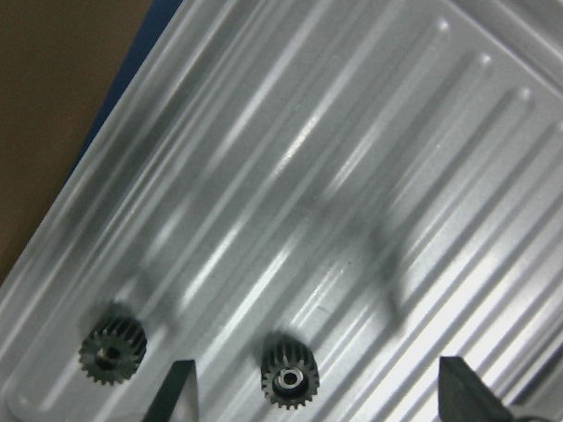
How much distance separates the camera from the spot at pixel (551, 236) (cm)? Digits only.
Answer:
16
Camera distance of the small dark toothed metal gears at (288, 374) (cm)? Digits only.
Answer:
16
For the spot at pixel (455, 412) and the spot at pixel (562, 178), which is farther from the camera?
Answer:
spot at pixel (562, 178)
